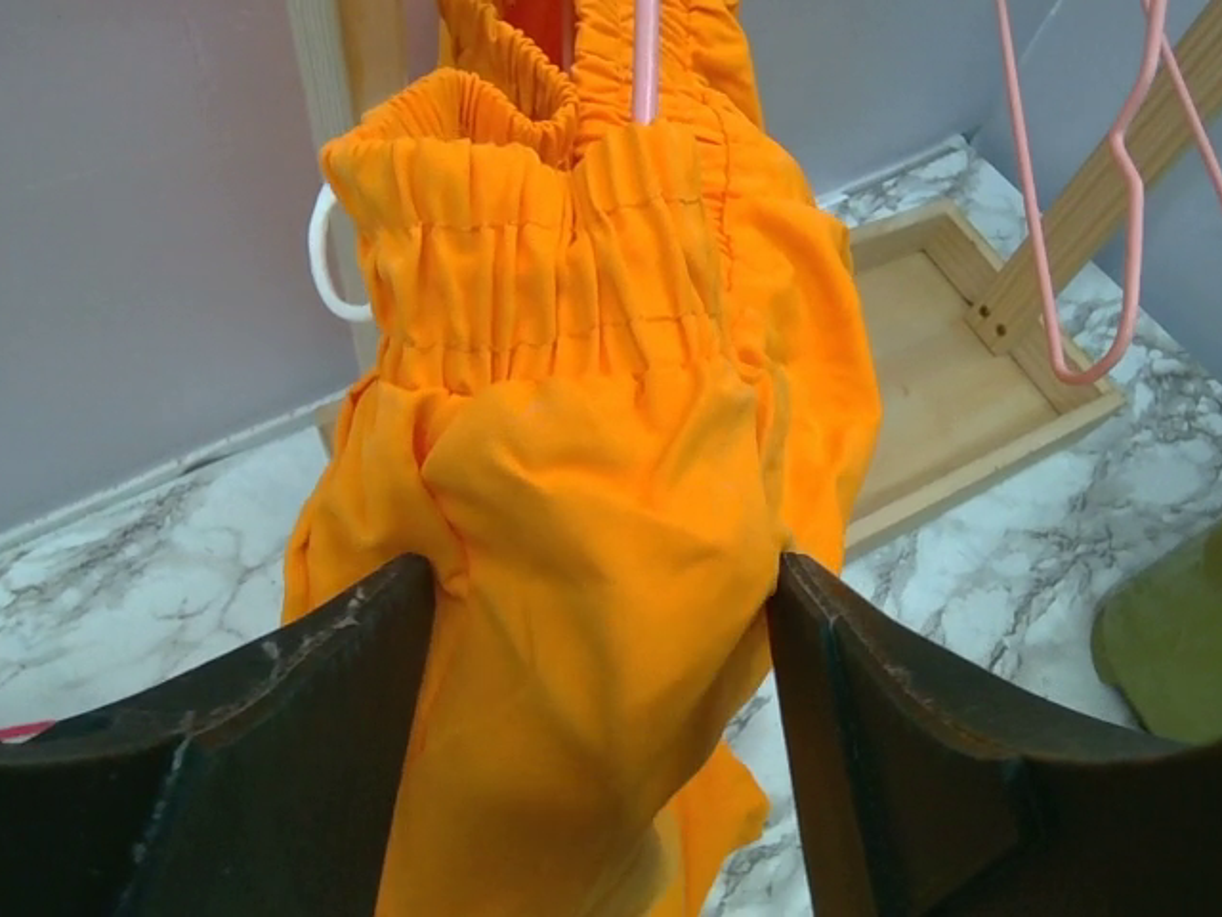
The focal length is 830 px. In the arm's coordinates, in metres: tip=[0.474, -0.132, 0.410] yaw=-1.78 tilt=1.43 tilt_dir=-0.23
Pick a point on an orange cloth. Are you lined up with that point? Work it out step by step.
Orange cloth: at (610, 419)
Going straight down, the gripper lands at: (603, 572)
Offset right in the picture: about -0.003 m
Offset up in the picture: about 0.013 m
Picture right, in the arm's axes = (cos(yaw), sin(yaw)) = (cos(-1.78), sin(-1.78)) = (-0.208, -0.978)
Picture up, in the arm's axes = (-sin(yaw), cos(yaw)) = (0.978, -0.208)
Move = offset right * picture right + offset up * picture up = -0.003 * (-0.208, -0.978) + 0.013 * (0.978, -0.208) = (0.013, 0.000) m
New position = tip + move = (0.474, -0.132) + (0.013, 0.000) = (0.487, -0.132) m
Length of the move = sqrt(0.013^2 + 0.000^2) = 0.013 m
Lined up (within 0.02 m)? 0.013 < 0.02, so yes
